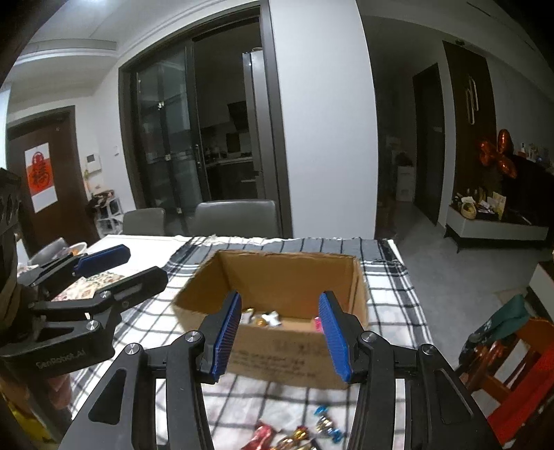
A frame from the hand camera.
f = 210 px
depth from camera for point 119,117 about 136 centimetres
Estimate the camera's range to point 105,302. about 8 centimetres
Could you check if point 298,197 is closer to the camera than 200 centimetres? Yes or no? yes
Camera-to-point 455,207 range? about 166 centimetres
